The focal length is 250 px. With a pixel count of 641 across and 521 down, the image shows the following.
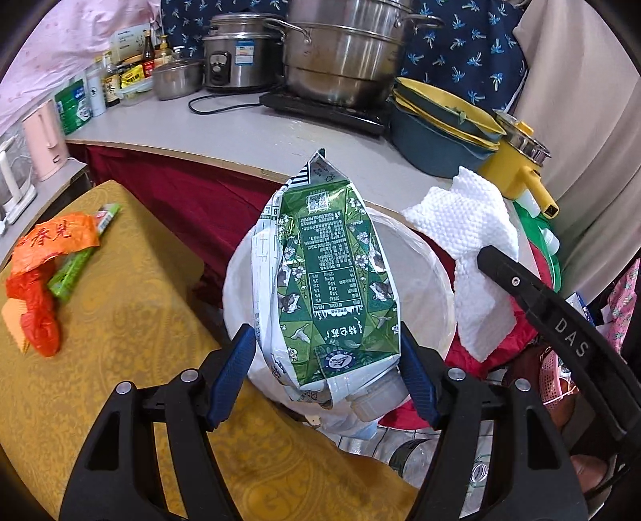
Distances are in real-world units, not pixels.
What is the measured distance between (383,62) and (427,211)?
417mm

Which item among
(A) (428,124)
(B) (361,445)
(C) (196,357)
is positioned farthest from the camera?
(B) (361,445)

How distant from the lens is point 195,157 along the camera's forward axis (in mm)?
345

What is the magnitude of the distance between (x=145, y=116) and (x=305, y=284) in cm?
69.6

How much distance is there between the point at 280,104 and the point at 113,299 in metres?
0.47

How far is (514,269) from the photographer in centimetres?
11.0

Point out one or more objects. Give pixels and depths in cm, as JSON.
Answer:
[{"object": "bench", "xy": [120, 321], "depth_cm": 19.5}, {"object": "flattened green carton", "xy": [333, 293], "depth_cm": 12.4}, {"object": "lined bin", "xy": [437, 281], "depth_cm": 28.0}]

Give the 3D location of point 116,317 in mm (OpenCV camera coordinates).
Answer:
(-225, 63, 196)

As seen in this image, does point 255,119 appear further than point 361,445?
No

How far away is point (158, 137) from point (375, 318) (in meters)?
0.53

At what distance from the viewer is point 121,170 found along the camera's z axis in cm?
53.5

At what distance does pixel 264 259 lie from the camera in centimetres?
13.5

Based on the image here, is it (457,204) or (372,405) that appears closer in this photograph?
(372,405)

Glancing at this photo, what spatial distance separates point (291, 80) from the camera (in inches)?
16.93

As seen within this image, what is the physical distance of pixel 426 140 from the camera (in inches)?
13.94

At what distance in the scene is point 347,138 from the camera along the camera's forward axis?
0.44 metres

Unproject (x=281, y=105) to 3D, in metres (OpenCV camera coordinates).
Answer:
(-0.085, -0.326, 0.443)

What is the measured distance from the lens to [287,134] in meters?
0.41
